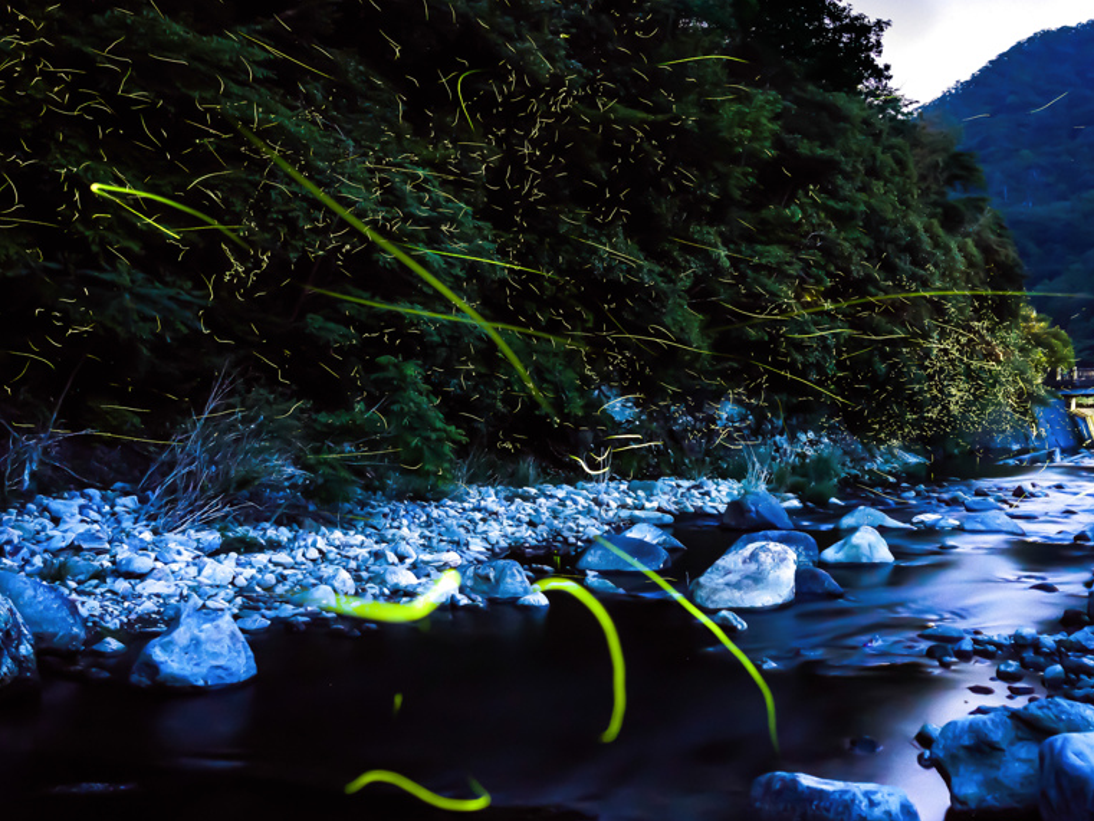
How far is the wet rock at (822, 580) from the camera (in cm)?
658.6
